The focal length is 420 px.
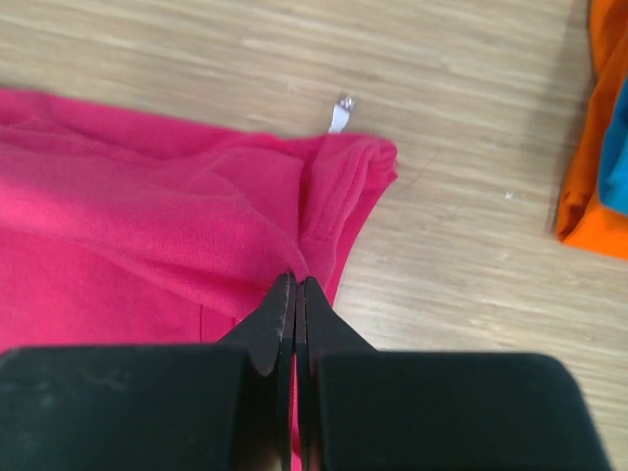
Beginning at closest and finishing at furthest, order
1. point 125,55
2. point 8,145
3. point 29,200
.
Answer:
1. point 29,200
2. point 8,145
3. point 125,55

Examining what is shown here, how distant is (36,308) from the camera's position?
0.818 feet

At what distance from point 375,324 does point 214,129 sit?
154 mm

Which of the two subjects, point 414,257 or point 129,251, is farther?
point 414,257

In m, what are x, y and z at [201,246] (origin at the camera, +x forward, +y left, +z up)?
(0.170, 0.045, -0.005)

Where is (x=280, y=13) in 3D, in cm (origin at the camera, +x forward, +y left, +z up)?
(25.3, 2.0, 13.4)

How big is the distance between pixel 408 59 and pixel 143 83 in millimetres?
161

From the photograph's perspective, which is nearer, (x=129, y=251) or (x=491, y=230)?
(x=129, y=251)

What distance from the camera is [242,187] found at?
226 millimetres

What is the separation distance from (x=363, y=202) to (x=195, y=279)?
0.113 metres

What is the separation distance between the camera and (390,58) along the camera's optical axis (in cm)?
25.9

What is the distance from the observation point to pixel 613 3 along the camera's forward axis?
0.821 feet

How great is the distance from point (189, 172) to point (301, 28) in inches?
4.36

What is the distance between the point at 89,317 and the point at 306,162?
0.160 m

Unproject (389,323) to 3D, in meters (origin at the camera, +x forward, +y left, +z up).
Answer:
(0.266, -0.047, -0.055)

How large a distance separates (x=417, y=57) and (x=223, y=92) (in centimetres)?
12.1

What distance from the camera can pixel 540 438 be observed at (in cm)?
3.1

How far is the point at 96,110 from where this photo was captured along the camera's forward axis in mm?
244

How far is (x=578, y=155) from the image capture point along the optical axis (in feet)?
0.843

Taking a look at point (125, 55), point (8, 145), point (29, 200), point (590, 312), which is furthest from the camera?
point (590, 312)

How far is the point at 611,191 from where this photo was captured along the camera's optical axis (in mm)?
209

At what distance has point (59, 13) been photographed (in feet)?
0.801

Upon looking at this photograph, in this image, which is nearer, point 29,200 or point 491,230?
point 29,200
